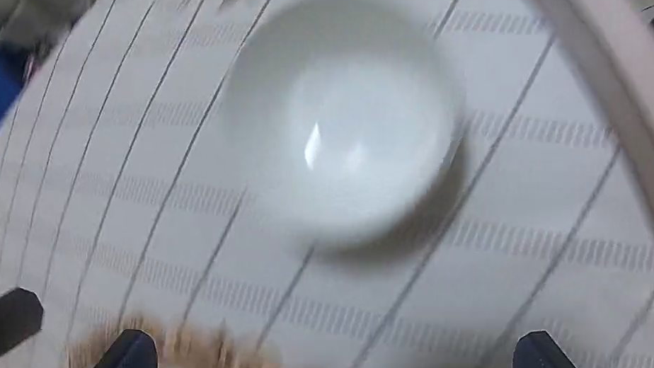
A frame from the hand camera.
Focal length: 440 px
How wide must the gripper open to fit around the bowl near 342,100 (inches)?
4.6 in.
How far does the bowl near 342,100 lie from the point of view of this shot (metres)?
0.244 m.
